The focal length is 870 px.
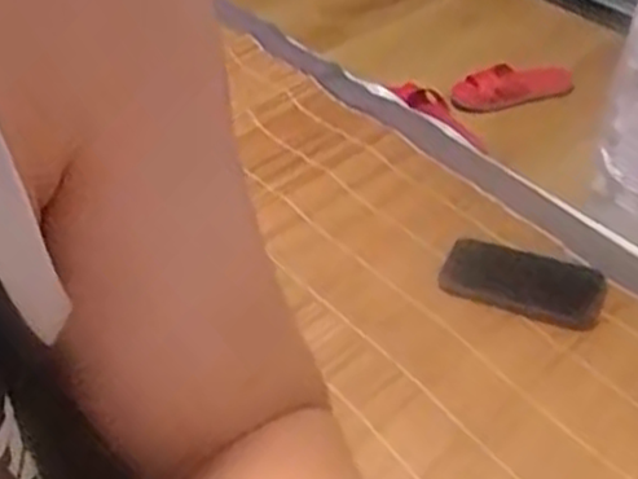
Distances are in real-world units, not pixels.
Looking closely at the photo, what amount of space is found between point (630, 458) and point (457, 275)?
24.6cm

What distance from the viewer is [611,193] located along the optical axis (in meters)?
1.034

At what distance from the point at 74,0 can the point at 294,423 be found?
178mm

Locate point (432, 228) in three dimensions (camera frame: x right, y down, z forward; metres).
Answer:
(0.120, -0.012, 0.912)

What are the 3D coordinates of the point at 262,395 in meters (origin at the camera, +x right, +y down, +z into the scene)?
(-0.022, 0.061, 0.341)

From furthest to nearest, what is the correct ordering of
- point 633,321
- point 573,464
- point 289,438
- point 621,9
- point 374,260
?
point 621,9
point 374,260
point 633,321
point 573,464
point 289,438

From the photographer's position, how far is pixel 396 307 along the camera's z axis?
82.9 cm

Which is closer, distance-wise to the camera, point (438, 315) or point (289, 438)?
point (289, 438)

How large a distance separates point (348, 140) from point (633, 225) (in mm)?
354

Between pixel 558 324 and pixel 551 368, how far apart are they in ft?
0.151

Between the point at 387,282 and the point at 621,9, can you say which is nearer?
the point at 387,282

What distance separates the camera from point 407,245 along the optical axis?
2.951 feet

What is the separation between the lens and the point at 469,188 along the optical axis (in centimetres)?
93.7

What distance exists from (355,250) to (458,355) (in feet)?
0.538

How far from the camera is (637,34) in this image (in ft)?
2.901

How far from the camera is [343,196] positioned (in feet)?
3.130

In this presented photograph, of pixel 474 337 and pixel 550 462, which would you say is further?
pixel 474 337

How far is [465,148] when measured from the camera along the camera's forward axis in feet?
3.297

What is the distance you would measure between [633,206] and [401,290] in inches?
13.47

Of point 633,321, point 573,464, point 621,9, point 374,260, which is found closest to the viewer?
point 573,464

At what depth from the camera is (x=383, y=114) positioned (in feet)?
3.449

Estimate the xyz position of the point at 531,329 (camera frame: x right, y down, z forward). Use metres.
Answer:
(0.197, 0.084, 0.802)

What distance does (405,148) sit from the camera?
0.992 metres
